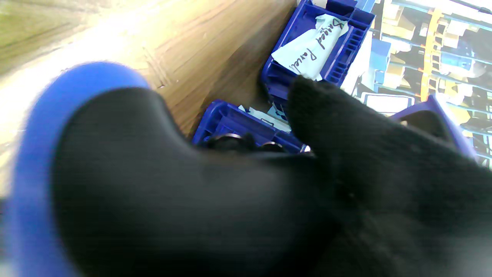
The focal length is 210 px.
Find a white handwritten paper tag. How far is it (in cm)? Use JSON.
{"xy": [301, 56], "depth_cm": 38.2}
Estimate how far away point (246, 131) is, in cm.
26.0
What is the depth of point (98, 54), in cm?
14.2
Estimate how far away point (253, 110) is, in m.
0.410
